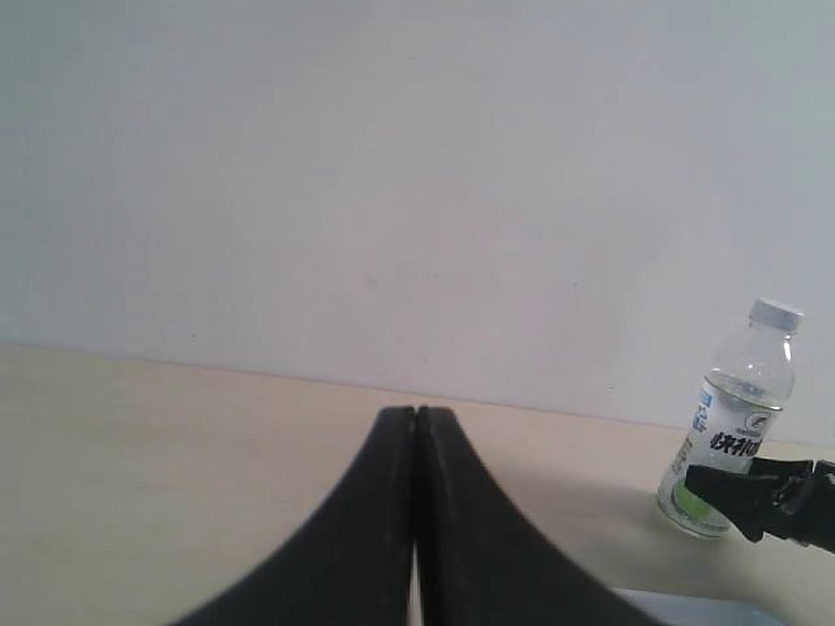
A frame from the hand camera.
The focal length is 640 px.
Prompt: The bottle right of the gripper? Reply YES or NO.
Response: YES

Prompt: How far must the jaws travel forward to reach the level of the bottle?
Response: About 12.5 in

